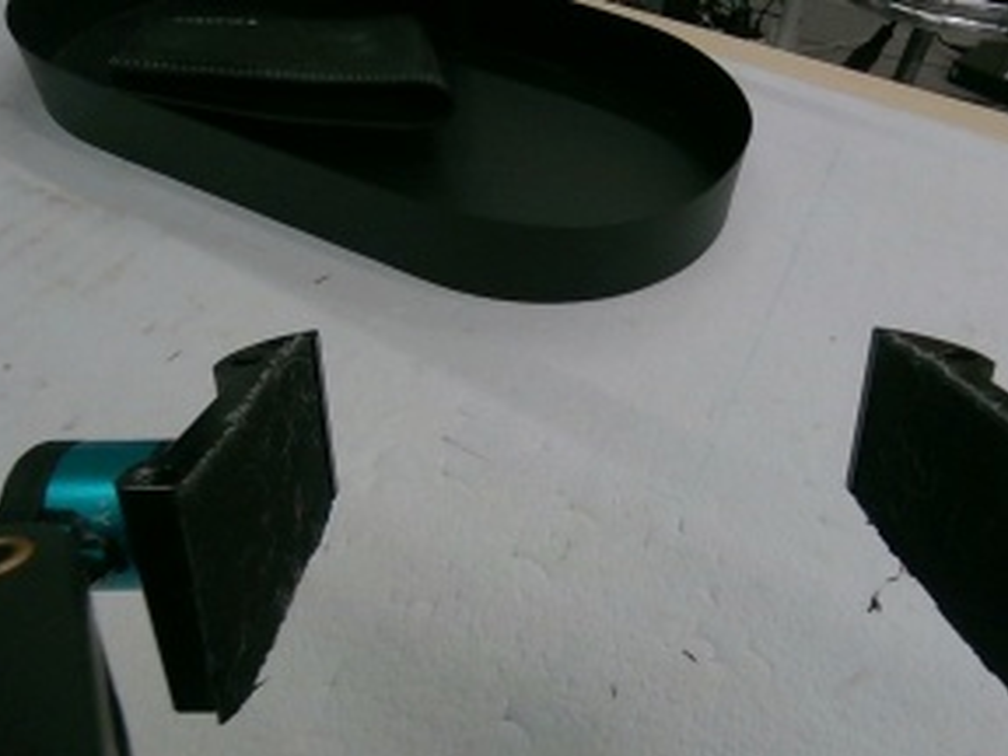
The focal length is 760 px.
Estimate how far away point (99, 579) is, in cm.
7.9
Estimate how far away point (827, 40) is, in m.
1.830
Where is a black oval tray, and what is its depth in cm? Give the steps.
Location: (554, 197)
Endpoints: (106, 150), (743, 150)
Apparent size = 743 - 106 = 637 px
Actual size: about 23.2 cm
Distance = focal length * actual size / apparent size = 760 * 23.2 / 637 = 27.7 cm
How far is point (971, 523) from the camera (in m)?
0.087
